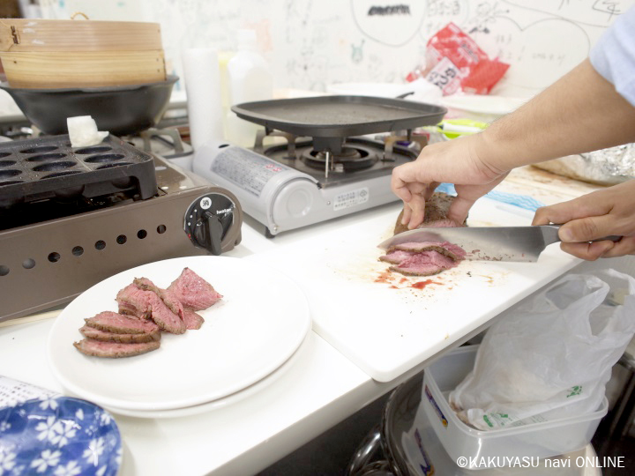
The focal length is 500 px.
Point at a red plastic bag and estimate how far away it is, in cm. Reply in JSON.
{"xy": [460, 63], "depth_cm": 125.7}
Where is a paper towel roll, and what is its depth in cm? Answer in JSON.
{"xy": [203, 95], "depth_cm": 88.7}
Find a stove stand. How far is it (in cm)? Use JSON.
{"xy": [305, 177], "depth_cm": 69.8}
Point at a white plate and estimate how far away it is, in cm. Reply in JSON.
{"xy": [190, 355], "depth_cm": 48.1}
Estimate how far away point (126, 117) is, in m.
0.752
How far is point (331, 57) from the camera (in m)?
1.729
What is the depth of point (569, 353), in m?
0.688
